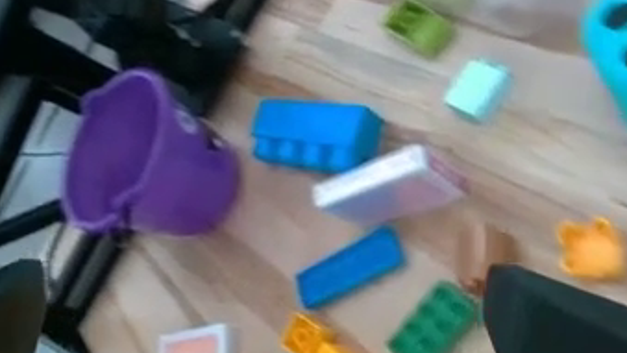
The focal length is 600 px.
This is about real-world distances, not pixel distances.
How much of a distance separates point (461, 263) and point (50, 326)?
20.11 inches

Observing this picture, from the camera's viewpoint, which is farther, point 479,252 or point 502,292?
point 479,252

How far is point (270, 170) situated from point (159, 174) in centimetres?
13.1

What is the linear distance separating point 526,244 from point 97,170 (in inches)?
16.25

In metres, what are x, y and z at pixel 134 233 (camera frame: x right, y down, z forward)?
(-0.223, 0.071, 0.722)

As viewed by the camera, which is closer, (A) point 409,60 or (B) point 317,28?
(A) point 409,60

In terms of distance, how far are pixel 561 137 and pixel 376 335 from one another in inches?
7.73

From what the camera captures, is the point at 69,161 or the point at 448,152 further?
the point at 69,161

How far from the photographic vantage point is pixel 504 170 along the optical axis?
18.38 inches

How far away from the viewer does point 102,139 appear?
0.617 metres

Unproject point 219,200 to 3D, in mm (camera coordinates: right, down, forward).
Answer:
(-97, 24, 606)

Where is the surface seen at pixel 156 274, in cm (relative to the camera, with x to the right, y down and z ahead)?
(-18.0, 11.2, 66.9)

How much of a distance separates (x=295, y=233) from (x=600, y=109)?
0.861 feet

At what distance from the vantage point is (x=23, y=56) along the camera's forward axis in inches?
36.44

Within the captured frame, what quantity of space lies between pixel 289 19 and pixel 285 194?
0.210m

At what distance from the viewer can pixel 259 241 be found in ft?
1.932

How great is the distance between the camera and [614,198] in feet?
1.369

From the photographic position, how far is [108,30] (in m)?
0.595

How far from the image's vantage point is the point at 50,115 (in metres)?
0.981

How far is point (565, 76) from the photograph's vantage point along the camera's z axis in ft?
1.524

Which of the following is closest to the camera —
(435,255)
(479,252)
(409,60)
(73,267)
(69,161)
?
(479,252)

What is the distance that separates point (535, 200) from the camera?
44.6cm

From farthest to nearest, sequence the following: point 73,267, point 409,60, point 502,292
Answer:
point 73,267 → point 409,60 → point 502,292
